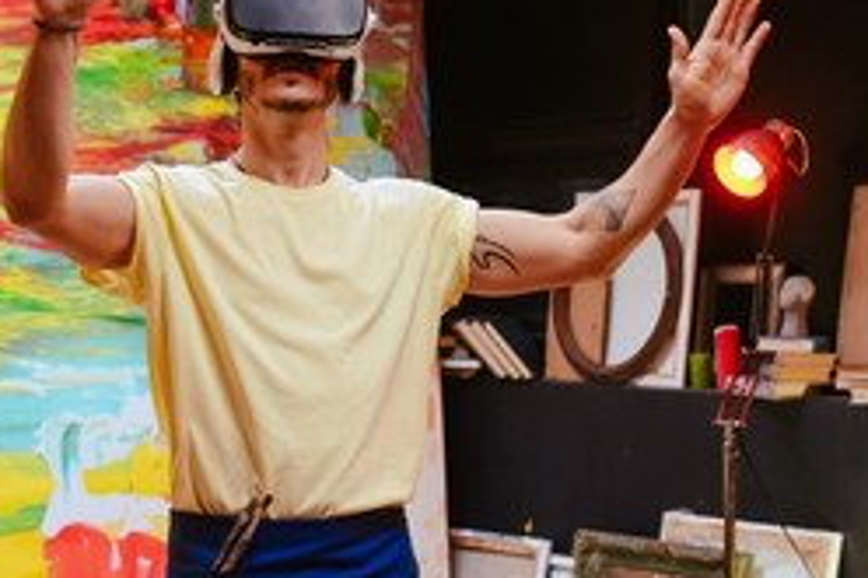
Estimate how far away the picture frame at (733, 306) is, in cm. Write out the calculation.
Edge pixels: (696, 302), (778, 303)
True size ≈ 18.0 cm
Size in pixels = √((778 − 696)² + (303 − 302)²) = 82 px
Focal length ≈ 1840 px
Depth = focal length × true size ÷ size in pixels = 1840 × 18.0 ÷ 82 = 403.9 cm
